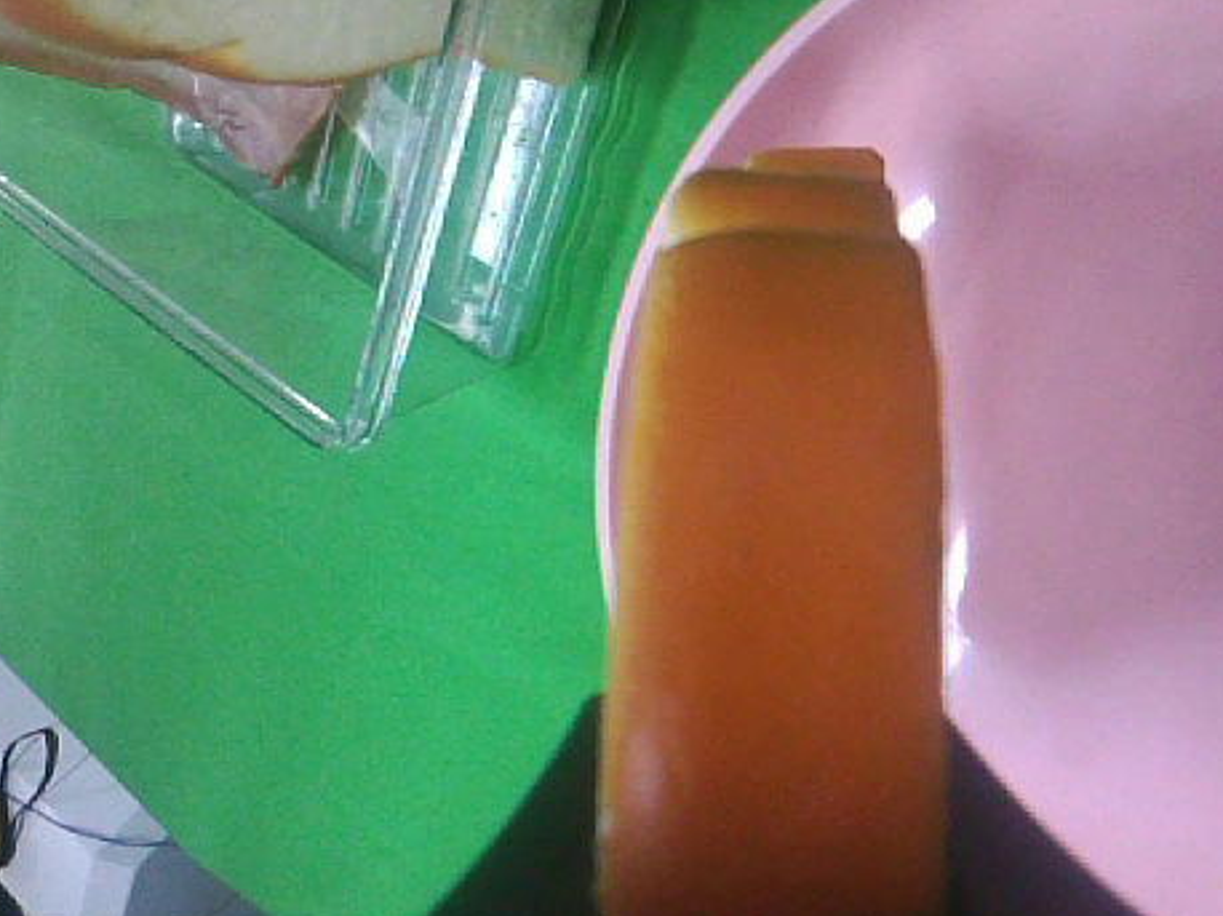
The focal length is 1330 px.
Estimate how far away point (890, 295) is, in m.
0.085
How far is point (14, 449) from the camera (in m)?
0.405
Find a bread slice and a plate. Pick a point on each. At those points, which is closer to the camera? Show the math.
Bread slice: pixel (770, 717), depth: about 7.7 cm
Plate: pixel (1221, 116), depth: about 19.7 cm
Compare the depths: 7.7 < 19.7
Closer to the camera: bread slice
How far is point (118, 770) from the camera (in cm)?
41.4
